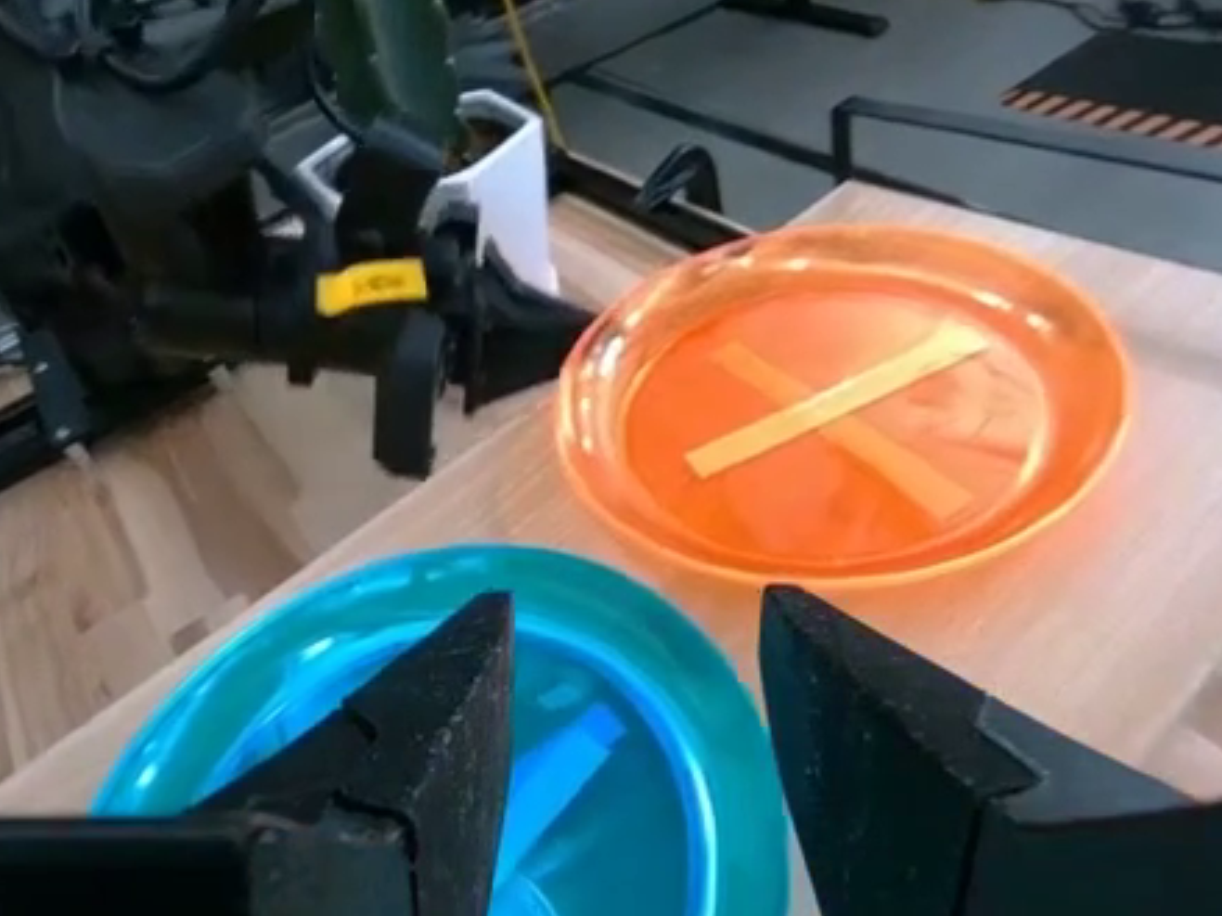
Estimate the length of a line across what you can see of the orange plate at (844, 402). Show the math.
Physical span ≈ 15.4 cm
Opposite edges: (558, 405), (1125, 405)
Span in the image = 1125 - 558 = 567 px
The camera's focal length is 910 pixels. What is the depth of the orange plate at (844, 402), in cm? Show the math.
Distance from the camera = focal length × physical span / span in the image = 910 × 15.4 / 567 = 24.7 cm
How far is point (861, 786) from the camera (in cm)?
7.7
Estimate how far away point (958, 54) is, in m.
2.780
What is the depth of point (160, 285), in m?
0.346
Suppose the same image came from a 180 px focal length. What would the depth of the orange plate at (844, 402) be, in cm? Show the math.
Distance from the camera = focal length × physical span / span in the image = 180 × 15.4 / 567 = 4.9 cm
